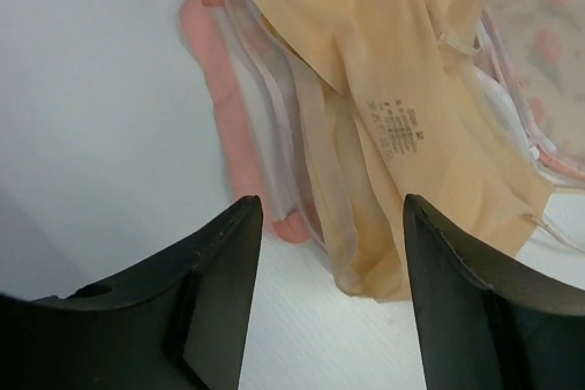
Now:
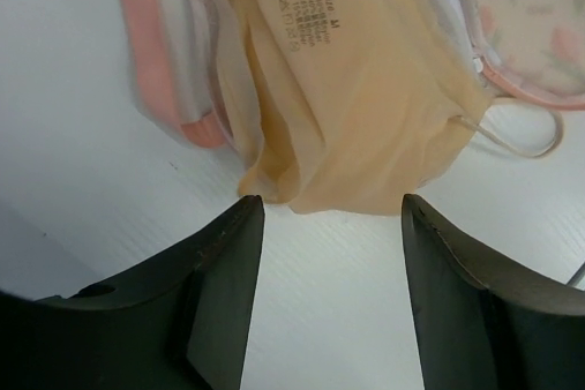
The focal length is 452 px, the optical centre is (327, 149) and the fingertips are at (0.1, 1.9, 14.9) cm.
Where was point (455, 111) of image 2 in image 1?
[522, 209]
